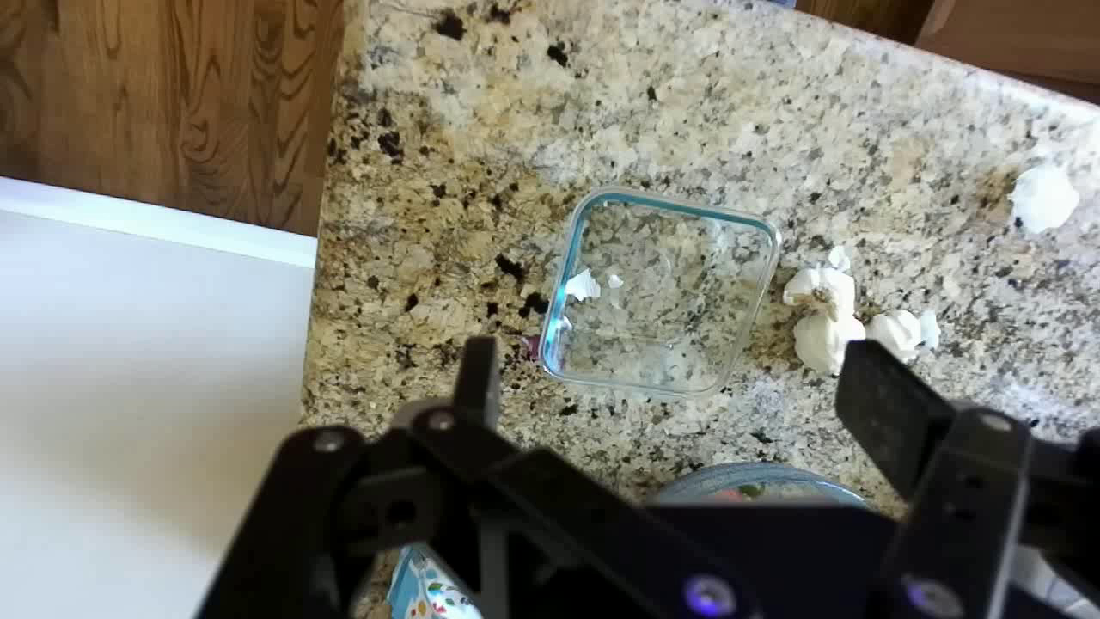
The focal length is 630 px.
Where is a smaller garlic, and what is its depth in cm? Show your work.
Pixel: (822, 336)
Opposite edges: (805, 364), (842, 316)
Apparent size = sqrt((842 - 805)**2 + (364 - 316)**2) = 61 px
Physical size ~ 5.5 cm
Distance from the camera = focal length * physical size / apparent size = 630 * 5.5 / 61 = 56.8 cm
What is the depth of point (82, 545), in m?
0.78
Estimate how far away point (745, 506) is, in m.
0.10
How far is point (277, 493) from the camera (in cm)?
9.5
